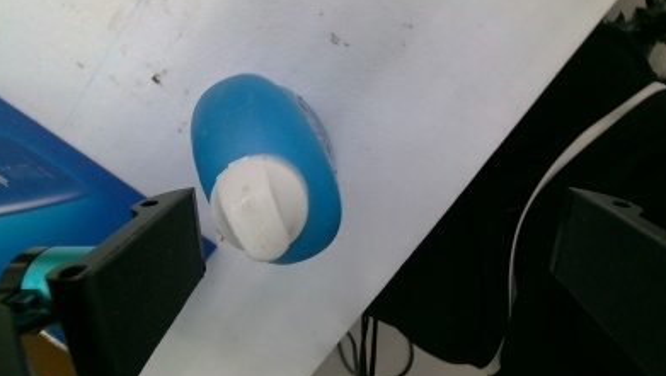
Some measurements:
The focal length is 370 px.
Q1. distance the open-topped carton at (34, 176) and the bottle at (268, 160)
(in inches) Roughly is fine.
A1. 8 inches

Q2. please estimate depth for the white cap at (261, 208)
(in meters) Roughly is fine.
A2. 0.11 meters

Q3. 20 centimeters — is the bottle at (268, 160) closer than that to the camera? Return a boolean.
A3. true

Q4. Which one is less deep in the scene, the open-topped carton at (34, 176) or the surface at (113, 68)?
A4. the open-topped carton at (34, 176)

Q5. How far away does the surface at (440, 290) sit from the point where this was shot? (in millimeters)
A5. 433 millimeters

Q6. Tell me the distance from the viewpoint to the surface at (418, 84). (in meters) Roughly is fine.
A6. 0.30 meters

